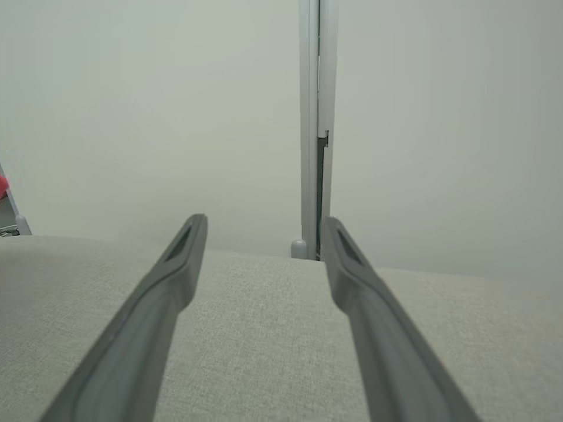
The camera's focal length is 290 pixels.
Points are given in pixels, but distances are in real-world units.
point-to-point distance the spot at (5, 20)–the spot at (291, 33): 737mm
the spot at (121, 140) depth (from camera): 702mm
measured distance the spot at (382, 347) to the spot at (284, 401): 185mm
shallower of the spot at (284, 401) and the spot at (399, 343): the spot at (399, 343)
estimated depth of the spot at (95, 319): 287mm
